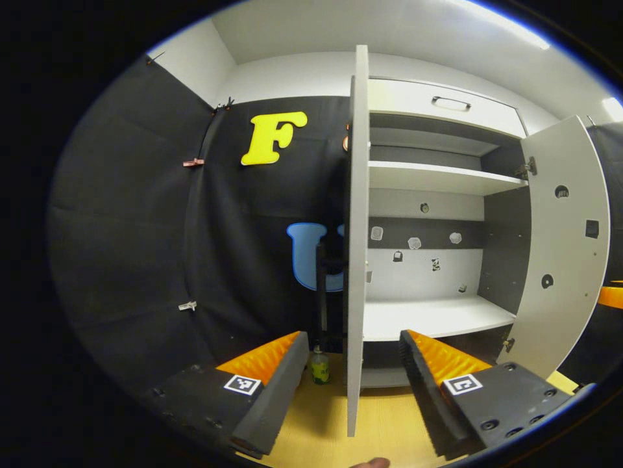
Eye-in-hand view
camera range to the shoe cabinet at (437, 195) - 64.8 centimeters
distance camera to the small bottle at (320, 366) - 56.3 centimeters
straight-line distance the surface at (407, 211) to the shoe cabinet at (437, 195) - 14.0 centimeters
range the small bottle at (320, 366) to the surface at (229, 318) - 54.1 centimeters
the surface at (344, 180) distance from viewpoint - 80.9 centimeters
depth at the surface at (502, 353) - 32.9 centimeters
distance the surface at (376, 330) to the surface at (502, 353) - 45.6 centimeters
